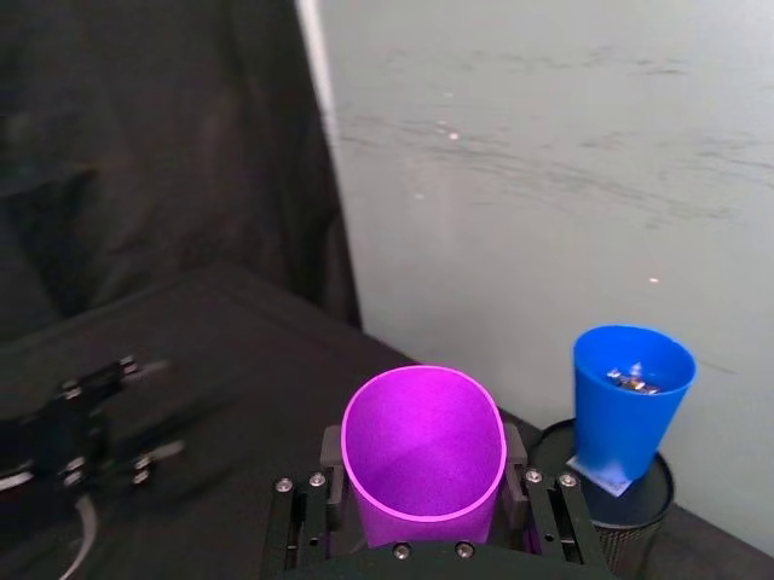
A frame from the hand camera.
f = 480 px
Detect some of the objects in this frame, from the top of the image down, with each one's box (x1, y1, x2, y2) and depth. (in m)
1. blue cup: [573, 325, 697, 481], 0.258 m
2. black mesh container: [530, 420, 675, 580], 0.263 m

